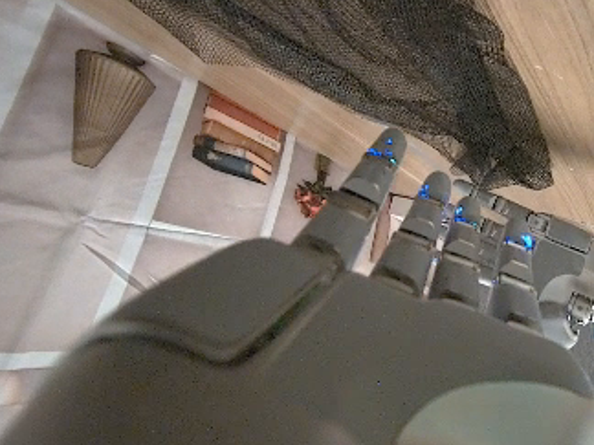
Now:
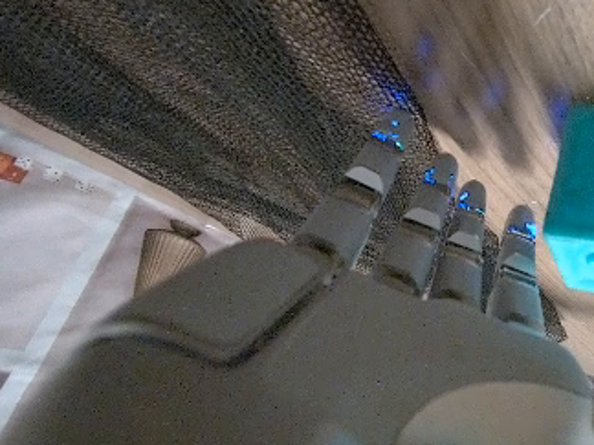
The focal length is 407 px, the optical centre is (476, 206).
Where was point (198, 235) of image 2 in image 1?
[143, 65]
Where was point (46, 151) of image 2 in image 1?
out of view
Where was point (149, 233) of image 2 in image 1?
[82, 54]
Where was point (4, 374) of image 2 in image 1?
out of view
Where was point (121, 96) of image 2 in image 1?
out of view
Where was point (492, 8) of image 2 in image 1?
out of view
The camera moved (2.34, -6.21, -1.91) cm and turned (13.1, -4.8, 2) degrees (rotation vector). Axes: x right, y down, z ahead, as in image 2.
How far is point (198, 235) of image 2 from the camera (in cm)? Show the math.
Same point in image 1: (143, 65)
Lens distortion: small, but non-square pixels can throw off triangulation
Depth by eye ≈ 57.0 cm
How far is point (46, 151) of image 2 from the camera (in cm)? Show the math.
Same point in image 1: out of view, so can't triangulate
Depth by eye ≈ 44.8 cm
